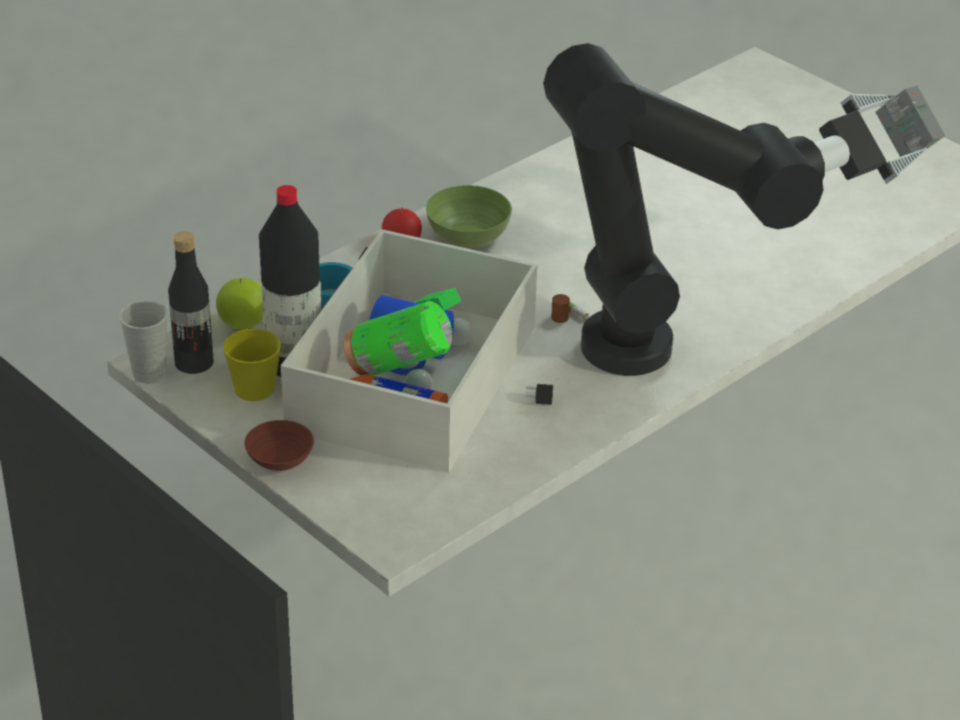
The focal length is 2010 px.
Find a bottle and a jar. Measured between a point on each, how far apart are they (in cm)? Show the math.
Bottle: at (189, 310), depth ≈ 299.3 cm
Jar: at (398, 339), depth ≈ 291.1 cm
Offset across the image ≈ 31.8 cm
Depth offset = 299.3 - 291.1 = 8.2 cm
Straight-line distance = √(offset across the image² + depth offset²) = √(31.8² + 8.2²) = 32.8 cm
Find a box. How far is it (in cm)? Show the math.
Location: (909, 122)
Edge pixels: (895, 97), (923, 148)
Apparent size = √((923 - 895)² + (148 - 97)²) = 58 px
Physical size ≈ 9.0 cm
Distance from the camera = focal length · physical size / apparent size = 2010 · 9.0 / 58 = 311.9 cm
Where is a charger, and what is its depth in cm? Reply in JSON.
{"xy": [540, 393], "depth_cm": 300.6}
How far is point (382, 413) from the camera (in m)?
2.874
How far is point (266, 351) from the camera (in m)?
3.033
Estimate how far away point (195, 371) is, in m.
3.063
